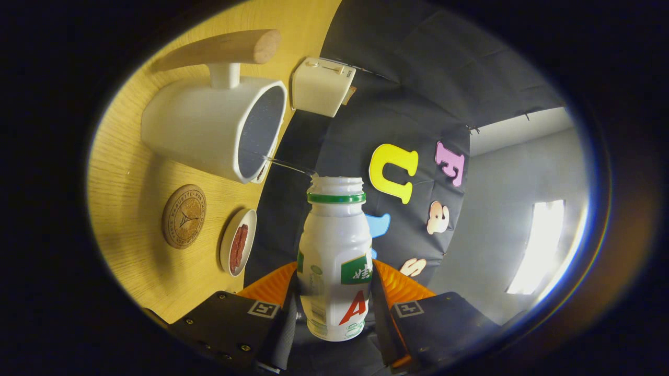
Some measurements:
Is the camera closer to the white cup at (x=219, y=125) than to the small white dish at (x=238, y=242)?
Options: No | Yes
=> Yes
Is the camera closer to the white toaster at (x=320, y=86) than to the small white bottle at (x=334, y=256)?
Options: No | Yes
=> No
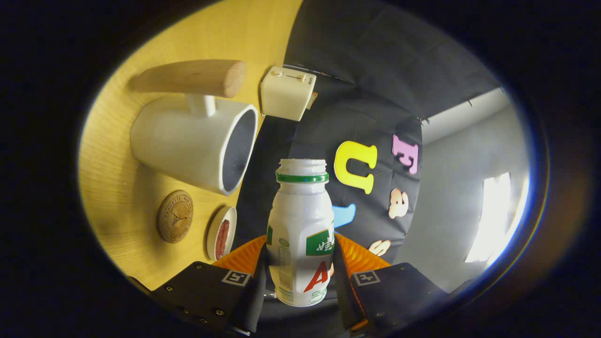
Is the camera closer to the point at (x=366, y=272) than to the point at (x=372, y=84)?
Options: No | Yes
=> Yes
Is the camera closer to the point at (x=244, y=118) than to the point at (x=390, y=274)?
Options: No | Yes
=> No
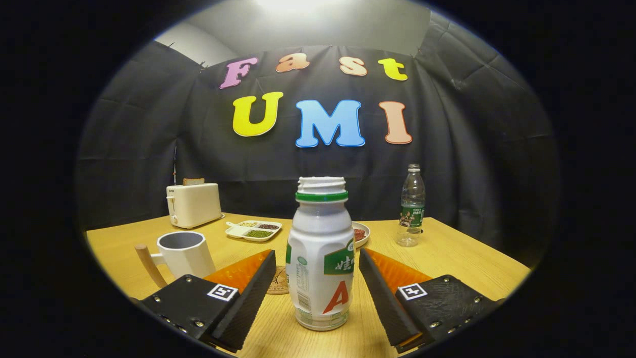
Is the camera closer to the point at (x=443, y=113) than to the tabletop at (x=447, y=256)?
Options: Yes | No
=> No
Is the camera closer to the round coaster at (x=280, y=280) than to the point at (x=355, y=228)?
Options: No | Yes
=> Yes
